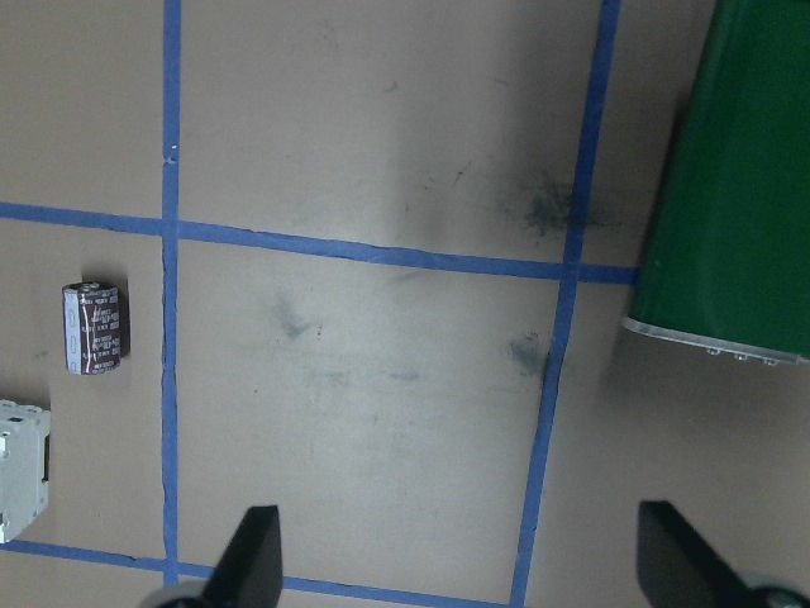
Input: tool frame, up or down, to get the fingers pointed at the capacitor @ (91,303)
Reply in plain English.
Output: In gripper coordinates, pointing straight at the capacitor @ (91,303) requires the gripper to move up.
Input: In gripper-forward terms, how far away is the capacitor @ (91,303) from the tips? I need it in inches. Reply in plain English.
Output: Along the tool axis, the capacitor @ (91,303) sits beyond the tool tip by 7.3in.
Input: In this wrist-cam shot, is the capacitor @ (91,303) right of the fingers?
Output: No
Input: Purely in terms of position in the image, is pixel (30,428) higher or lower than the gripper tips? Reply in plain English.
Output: In the image, pixel (30,428) appears higher than the gripper tips.
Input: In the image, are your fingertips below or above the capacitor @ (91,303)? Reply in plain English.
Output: The fingertips appear below the capacitor @ (91,303) in the image.
